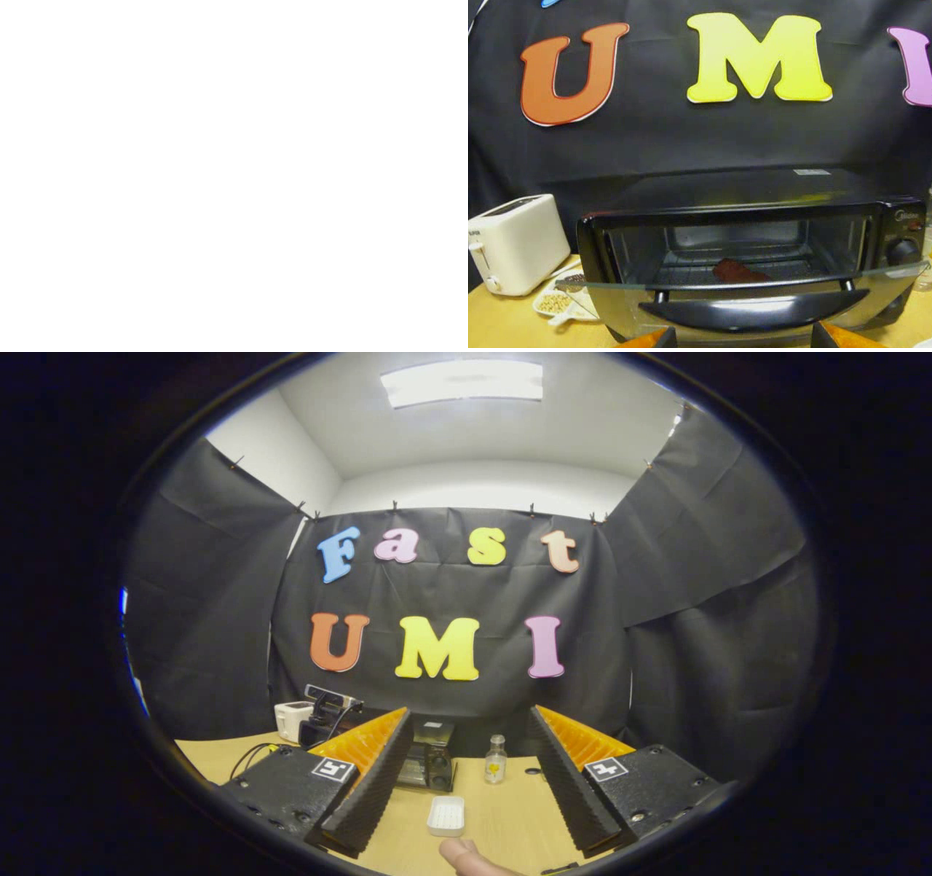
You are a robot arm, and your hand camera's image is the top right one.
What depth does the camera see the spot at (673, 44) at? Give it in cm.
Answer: 60.8
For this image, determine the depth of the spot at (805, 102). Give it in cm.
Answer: 59.4
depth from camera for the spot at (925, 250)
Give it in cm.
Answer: 27.9
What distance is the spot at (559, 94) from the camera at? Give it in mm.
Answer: 614
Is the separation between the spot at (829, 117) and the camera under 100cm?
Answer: Yes
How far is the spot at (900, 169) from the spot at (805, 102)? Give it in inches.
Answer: 12.1
